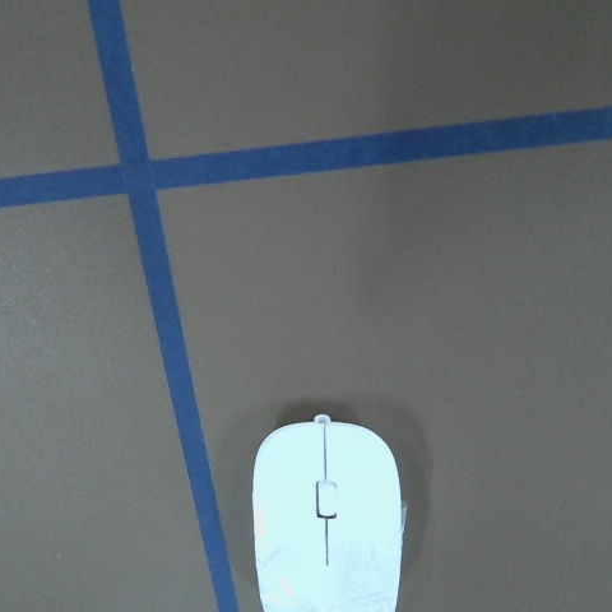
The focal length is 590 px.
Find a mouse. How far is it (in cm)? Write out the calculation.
Position in the image: (325, 496)
Endpoints: (253, 513), (403, 513)
Size in pixels = 403 - 253 = 150 px
True size ~ 5.9 cm
Distance = focal length * true size / size in pixels = 590 * 5.9 / 150 = 23.2 cm
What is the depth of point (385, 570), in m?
0.240
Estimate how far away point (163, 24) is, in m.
0.184
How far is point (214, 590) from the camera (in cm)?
28.8
